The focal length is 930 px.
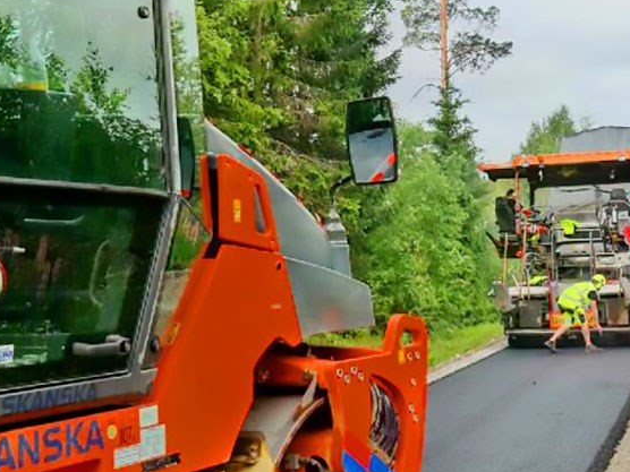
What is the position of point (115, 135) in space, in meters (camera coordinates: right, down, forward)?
(-0.45, -0.23, 2.11)

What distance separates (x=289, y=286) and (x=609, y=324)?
11.3 m

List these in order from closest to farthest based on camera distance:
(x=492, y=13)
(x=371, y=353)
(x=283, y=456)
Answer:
1. (x=283, y=456)
2. (x=371, y=353)
3. (x=492, y=13)

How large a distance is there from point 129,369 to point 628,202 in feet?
41.7

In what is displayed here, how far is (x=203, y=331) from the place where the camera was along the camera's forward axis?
93.1 inches

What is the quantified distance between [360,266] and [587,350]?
4087 mm

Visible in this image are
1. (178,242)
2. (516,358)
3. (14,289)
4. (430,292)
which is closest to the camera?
(14,289)

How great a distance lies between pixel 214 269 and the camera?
7.95 ft

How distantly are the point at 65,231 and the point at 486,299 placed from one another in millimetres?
21336

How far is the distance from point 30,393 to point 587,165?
13.1 m

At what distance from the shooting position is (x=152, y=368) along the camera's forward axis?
2199mm

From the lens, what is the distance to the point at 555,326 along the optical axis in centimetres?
1317

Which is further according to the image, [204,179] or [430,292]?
[430,292]

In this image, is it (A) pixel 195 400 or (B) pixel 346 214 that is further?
(B) pixel 346 214

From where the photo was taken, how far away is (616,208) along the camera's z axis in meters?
13.7

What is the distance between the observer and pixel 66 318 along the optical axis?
6.55ft

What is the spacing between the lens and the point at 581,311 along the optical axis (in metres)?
12.6

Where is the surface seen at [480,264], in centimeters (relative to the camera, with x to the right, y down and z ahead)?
(419, 72, 2324)

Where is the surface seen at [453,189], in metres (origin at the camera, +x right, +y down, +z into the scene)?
(2.84, -0.95, 18.89)

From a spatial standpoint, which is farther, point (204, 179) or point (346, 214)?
point (346, 214)

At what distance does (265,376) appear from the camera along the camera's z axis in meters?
2.96

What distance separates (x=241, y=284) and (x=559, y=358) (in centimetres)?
976

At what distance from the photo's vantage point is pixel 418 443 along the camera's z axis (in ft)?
12.1
